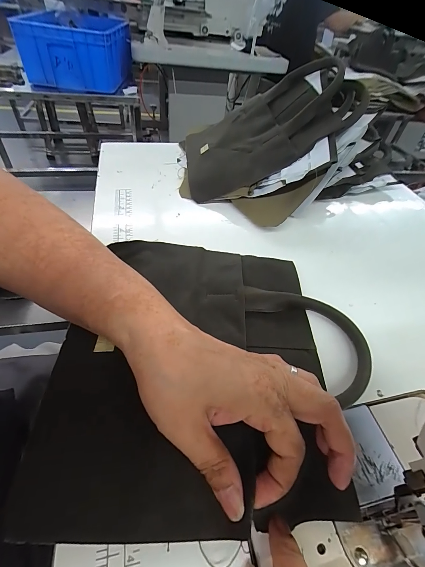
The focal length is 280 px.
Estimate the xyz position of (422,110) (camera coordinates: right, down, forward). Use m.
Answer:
(1.151, -0.949, 1.514)

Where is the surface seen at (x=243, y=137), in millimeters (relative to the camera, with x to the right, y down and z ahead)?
(51, -238, 450)

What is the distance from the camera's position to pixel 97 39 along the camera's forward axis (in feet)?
3.40

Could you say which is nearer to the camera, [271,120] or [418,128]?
[271,120]

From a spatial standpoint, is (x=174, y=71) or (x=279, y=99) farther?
(x=174, y=71)

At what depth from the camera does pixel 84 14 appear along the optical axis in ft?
4.89

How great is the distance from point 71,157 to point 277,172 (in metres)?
2.15

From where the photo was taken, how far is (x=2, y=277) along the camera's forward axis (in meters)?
0.23

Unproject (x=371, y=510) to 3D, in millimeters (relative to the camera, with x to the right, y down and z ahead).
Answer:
(102, 145, 177)

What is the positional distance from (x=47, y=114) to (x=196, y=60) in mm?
1501

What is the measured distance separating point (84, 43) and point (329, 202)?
124.8 cm

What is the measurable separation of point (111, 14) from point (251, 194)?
1743 millimetres

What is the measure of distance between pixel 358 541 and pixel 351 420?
2.80 inches

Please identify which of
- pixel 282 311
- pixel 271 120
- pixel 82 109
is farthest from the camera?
pixel 82 109

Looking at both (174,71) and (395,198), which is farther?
(174,71)

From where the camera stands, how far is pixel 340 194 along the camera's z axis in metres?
0.45

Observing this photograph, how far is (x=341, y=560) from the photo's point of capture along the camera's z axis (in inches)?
6.28

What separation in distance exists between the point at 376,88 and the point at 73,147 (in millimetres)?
1987

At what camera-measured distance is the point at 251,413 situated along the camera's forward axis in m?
0.16

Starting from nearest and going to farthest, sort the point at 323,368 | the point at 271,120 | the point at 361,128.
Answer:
the point at 323,368
the point at 361,128
the point at 271,120

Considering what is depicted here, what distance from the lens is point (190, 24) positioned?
5.429ft

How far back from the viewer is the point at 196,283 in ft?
0.92

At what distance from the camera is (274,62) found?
1604 mm
